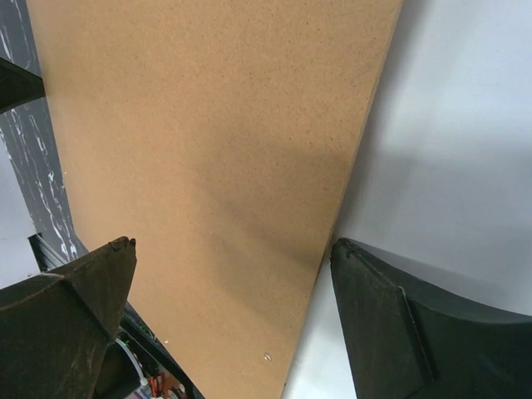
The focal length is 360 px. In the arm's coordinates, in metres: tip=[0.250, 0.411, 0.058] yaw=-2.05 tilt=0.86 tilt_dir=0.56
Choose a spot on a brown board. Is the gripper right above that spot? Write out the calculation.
Brown board: at (210, 91)
Going straight down, the gripper lands at: (274, 221)
Error right in the image ≈ -0.040 m
Error up in the image ≈ 0.053 m
Image right, in the arm's axes = (cos(yaw), sin(yaw)) = (cos(-2.05), sin(-2.05)) = (-0.461, -0.887)
Image up, in the arm's axes = (-sin(yaw), cos(yaw)) = (0.887, -0.461)
Move = error right × image right + error up × image up = -0.040 × (-0.461, -0.887) + 0.053 × (0.887, -0.461) = (0.065, 0.011) m
Goal = tip + move = (0.250, 0.411) + (0.065, 0.011) = (0.315, 0.422) m
Length of the move = √(0.065² + 0.011²) = 0.066 m
Lined up (within 0.02 m)? 0.066 ≥ 0.02, so no
